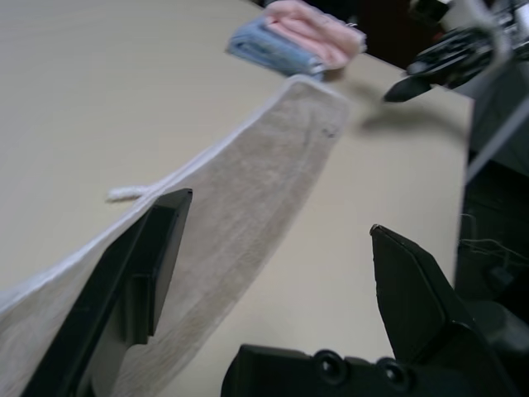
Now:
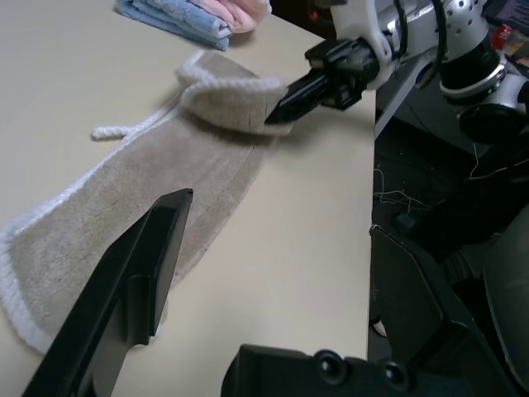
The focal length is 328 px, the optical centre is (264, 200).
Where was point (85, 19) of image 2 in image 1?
[202, 57]
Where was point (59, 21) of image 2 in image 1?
[183, 59]
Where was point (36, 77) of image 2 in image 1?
[161, 102]
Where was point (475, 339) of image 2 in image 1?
on the gripper
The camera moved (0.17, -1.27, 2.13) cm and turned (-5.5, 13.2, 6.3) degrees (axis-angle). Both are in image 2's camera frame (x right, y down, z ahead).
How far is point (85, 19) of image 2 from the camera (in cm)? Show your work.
Match in image 1: (202, 57)
Lens distortion: small
Corrected for the turn = (202, 57) rotated by (5.5, -13.2, -6.3) degrees = (93, 17)
Parallax in x = 93 - 85 = 8 px, too small to triangulate
Depth ~ 41.9 cm
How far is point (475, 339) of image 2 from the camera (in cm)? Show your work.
Match in image 1: it moves with the camera, so can't triangulate
Depth ~ 7.6 cm
